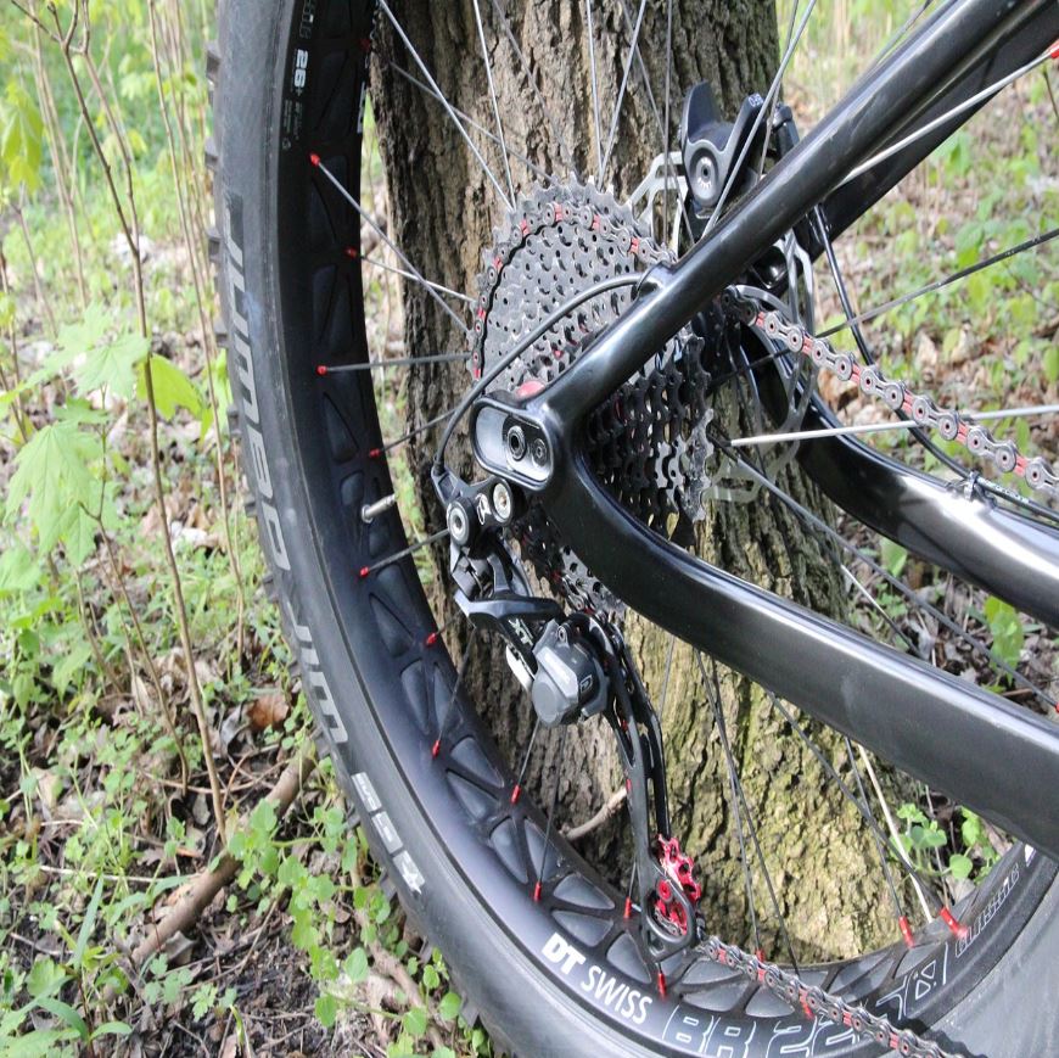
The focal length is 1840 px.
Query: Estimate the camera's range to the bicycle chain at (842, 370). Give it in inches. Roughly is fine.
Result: Estimated at 27 in.
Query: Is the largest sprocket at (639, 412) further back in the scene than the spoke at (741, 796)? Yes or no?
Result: no
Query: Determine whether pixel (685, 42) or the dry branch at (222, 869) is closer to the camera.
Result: Pixel (685, 42) is in front.
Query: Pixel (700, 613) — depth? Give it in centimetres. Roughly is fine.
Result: Approximately 73 cm.
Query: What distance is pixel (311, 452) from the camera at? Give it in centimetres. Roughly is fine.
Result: About 89 cm.
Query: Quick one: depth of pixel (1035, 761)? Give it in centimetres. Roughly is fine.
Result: Roughly 65 cm from the viewpoint.
